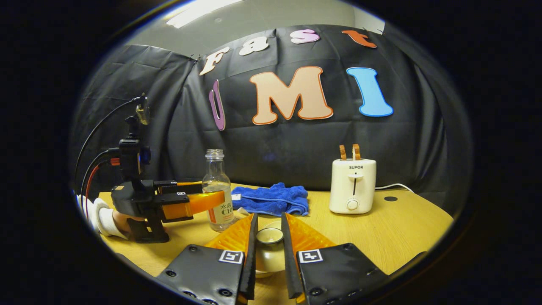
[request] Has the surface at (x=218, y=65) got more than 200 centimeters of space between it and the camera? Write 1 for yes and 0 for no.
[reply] 0
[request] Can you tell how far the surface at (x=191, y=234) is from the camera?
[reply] 21.7 centimeters
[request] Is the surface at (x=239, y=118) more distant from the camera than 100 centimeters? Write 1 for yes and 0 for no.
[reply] 0
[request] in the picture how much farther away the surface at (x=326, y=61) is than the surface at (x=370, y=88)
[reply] 6.5 centimeters
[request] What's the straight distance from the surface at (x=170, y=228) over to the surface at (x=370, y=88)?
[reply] 89.3 centimeters
